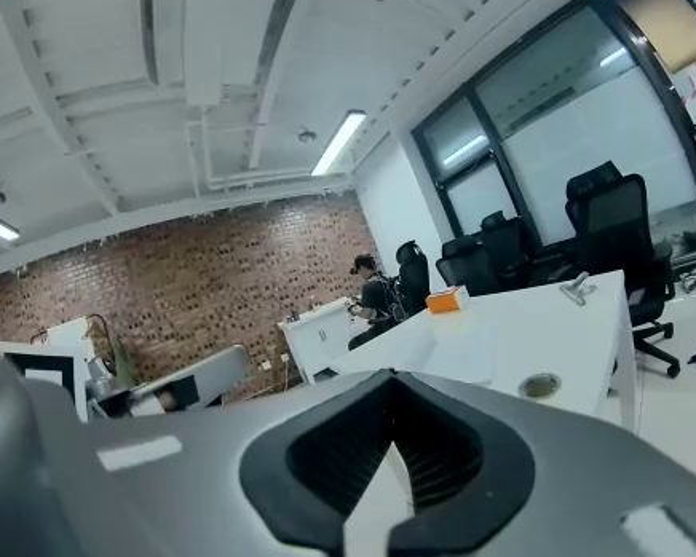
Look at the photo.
- Is it the spot at (454,332) or the spot at (281,161) that's farther from the camera?
- the spot at (281,161)
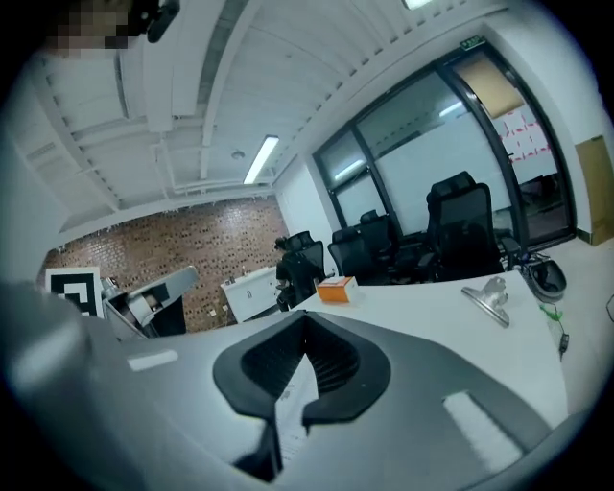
- Is it the spot at (385,160) or the spot at (254,237) that's farther from the camera?
- the spot at (254,237)
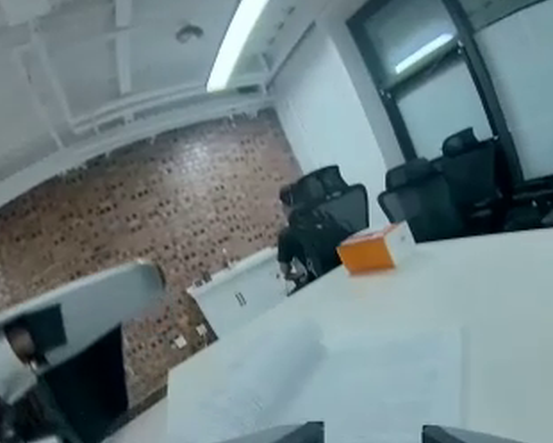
- Is it the spot at (502,209) or the spot at (170,91) that's farther from the camera?
- the spot at (170,91)
